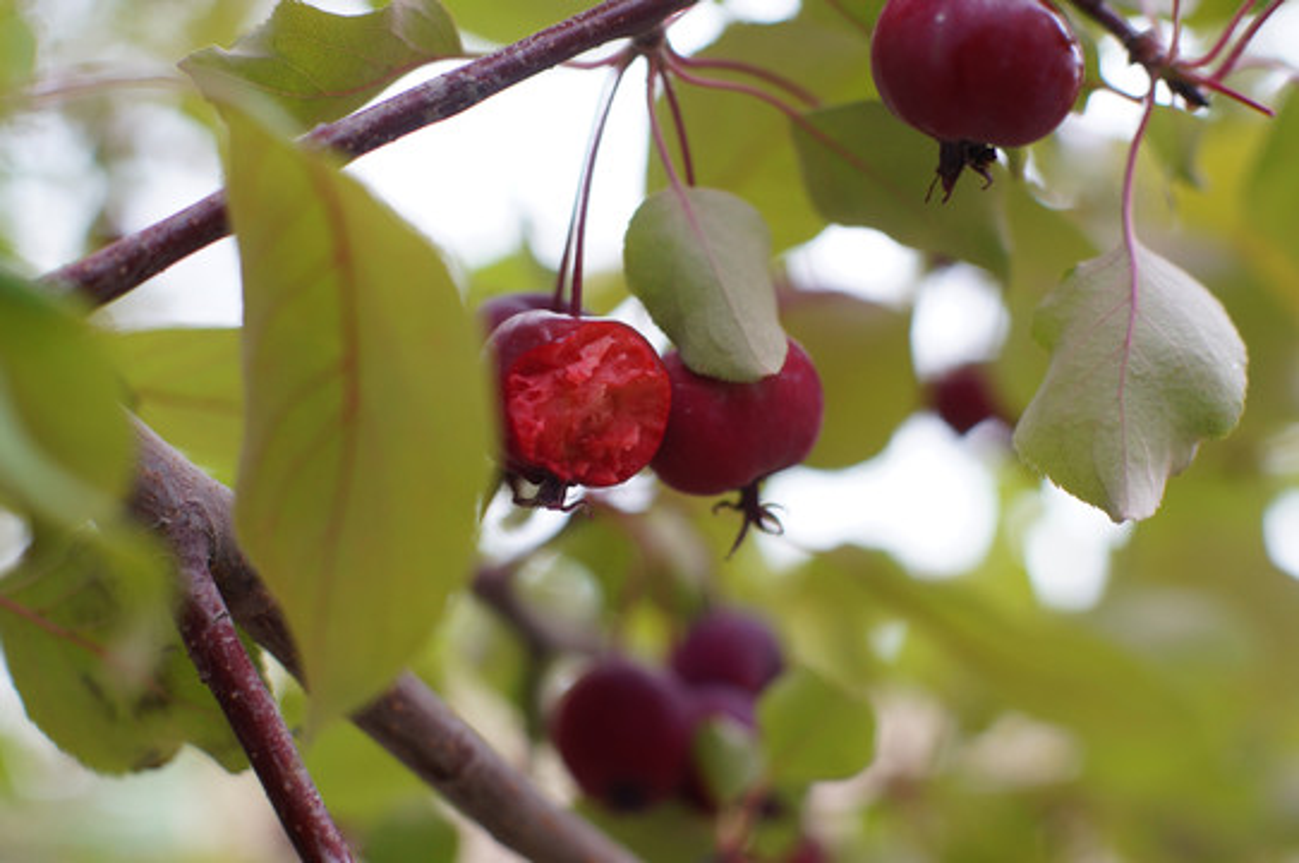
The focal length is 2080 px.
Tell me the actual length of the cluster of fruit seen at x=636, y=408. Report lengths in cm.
Around 3.9 cm
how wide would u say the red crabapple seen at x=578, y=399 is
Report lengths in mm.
Around 21 mm
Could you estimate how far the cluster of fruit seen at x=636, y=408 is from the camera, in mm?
Around 251 mm
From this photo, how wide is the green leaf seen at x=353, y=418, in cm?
Around 2.3 cm
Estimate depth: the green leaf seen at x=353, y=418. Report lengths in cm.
Around 20.5 cm
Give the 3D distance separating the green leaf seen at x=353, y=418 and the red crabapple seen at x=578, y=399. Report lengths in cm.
Around 4.5 cm
